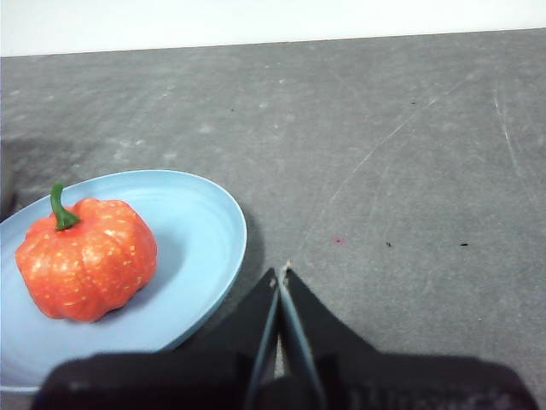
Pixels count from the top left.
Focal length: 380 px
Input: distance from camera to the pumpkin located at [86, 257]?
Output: Roughly 22.5 cm.
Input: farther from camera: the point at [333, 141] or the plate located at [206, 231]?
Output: The point at [333, 141].
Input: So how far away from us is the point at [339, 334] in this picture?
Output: Roughly 8.7 cm.
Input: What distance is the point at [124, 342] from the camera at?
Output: Roughly 23.8 cm.
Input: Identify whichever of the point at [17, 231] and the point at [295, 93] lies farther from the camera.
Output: The point at [295, 93].
